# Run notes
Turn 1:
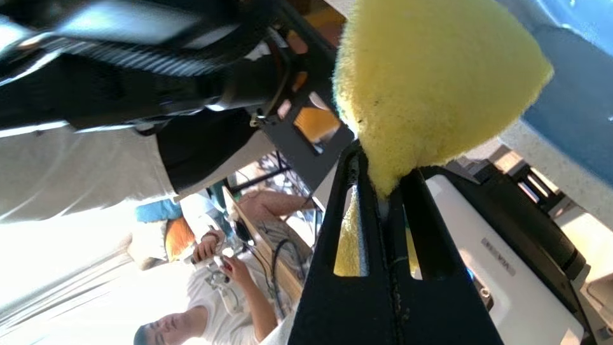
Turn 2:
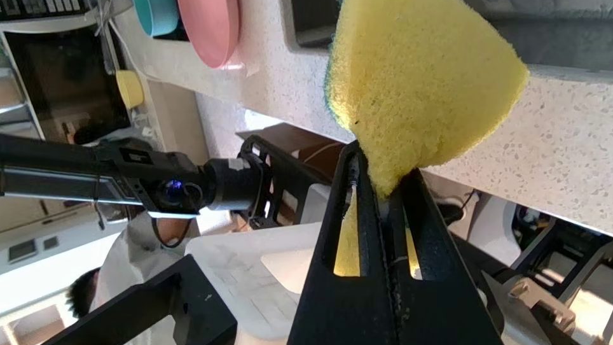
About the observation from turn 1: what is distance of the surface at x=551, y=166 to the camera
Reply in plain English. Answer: It's about 25.7 cm away.
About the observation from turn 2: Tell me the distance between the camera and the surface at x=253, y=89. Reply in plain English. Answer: Its depth is about 64.8 cm.
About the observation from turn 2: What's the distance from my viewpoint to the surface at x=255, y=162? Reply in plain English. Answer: Roughly 70.7 cm.
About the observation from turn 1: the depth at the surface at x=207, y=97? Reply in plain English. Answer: Maybe 39.9 cm.
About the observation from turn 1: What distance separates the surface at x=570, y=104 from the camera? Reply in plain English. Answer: About 24.0 cm from the camera.
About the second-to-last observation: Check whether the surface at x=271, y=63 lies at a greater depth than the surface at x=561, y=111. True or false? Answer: true
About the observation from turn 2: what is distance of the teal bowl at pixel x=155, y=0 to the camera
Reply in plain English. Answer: Approximately 76.8 cm.
